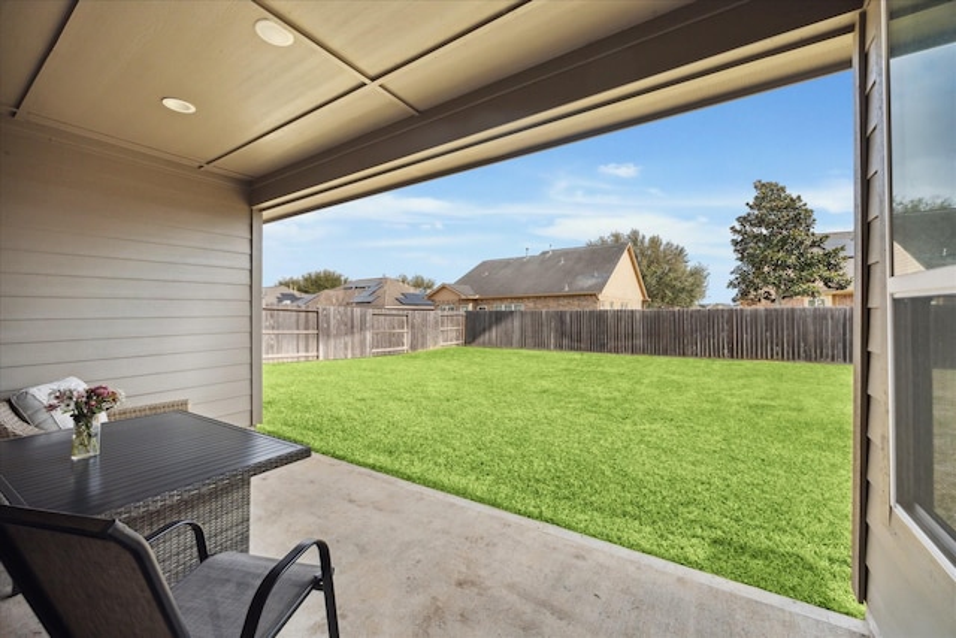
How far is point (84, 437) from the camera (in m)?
1.588
